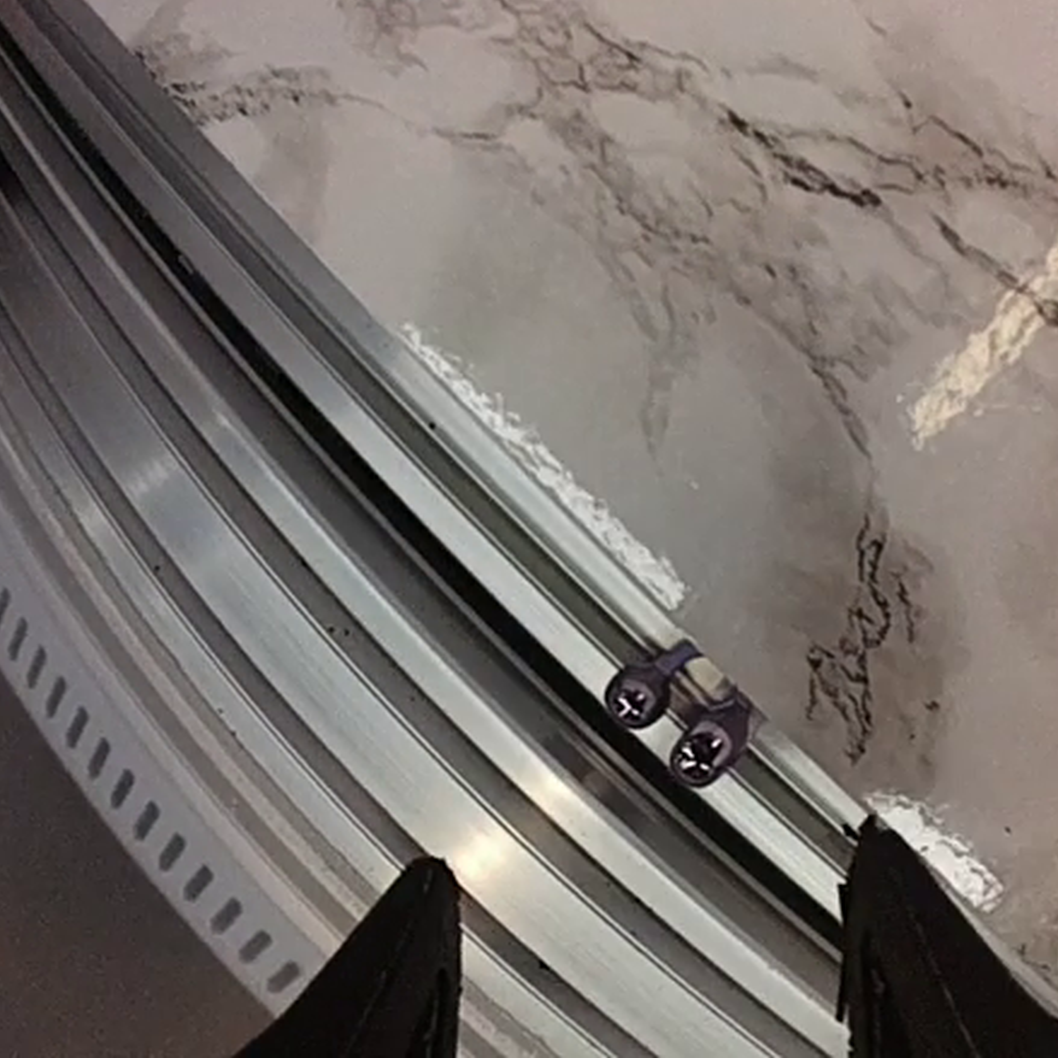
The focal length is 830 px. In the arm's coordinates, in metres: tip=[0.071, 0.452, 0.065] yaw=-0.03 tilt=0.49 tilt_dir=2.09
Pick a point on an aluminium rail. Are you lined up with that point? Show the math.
Aluminium rail: pixel (309, 625)
Spot straight below the gripper: (710, 748)
Offset right in the picture ≈ -0.083 m
Offset up in the picture ≈ 0.018 m
Picture right, in the arm's axes = (cos(yaw), sin(yaw)) = (cos(-0.03), sin(-0.03)) = (1.000, -0.030)
Picture up, in the arm's axes = (-sin(yaw), cos(yaw)) = (0.030, 1.000)
Move = offset right × picture right + offset up × picture up = -0.083 × (1.000, -0.030) + 0.018 × (0.030, 1.000) = (-0.082, 0.020) m
Goal = tip + move = (0.071, 0.452) + (-0.082, 0.020) = (-0.011, 0.472) m
Distance to move = √((-0.082)² + 0.020²) = 0.084 m
Lined up (within 0.02 m)? 0.084 ≥ 0.02, so no
